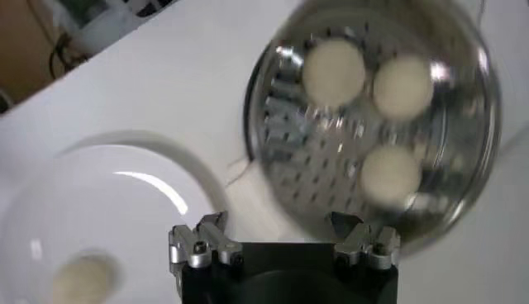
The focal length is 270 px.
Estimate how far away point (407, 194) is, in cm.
32.3
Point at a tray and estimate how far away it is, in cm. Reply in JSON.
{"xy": [316, 159], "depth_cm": 34.0}
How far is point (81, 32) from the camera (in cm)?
88.4
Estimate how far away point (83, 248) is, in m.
0.423
